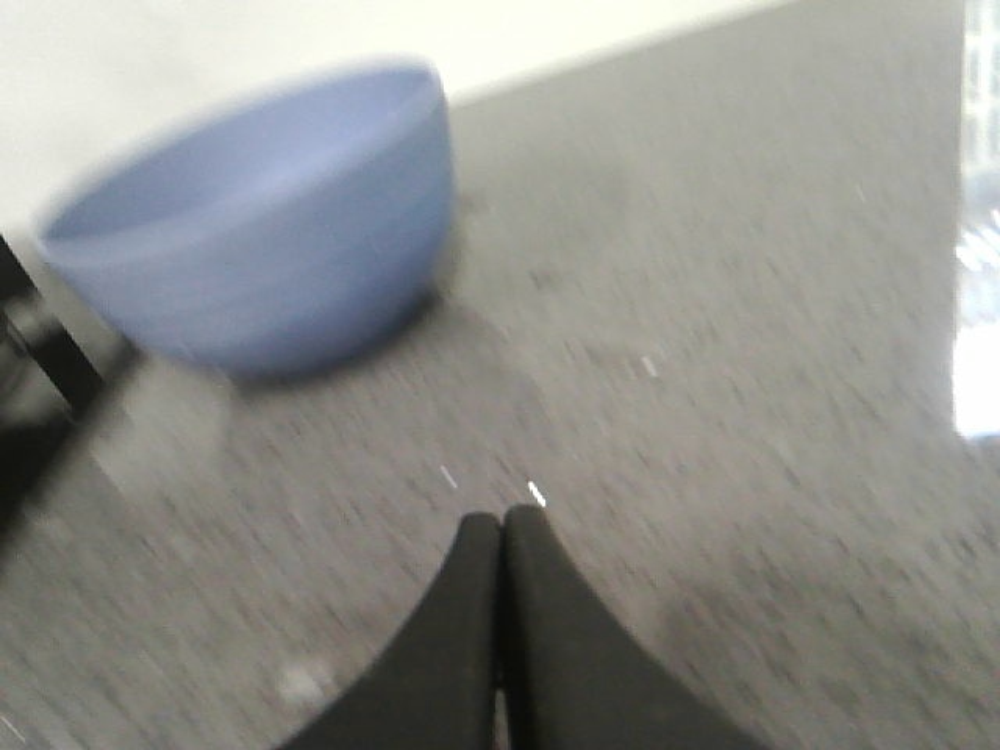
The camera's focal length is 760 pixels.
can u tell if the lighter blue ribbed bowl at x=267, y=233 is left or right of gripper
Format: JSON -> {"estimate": "left"}
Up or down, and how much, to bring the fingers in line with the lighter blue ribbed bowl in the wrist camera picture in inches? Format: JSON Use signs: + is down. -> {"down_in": -1.1}
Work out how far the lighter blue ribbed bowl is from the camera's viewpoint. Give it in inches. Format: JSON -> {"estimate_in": 8.4}
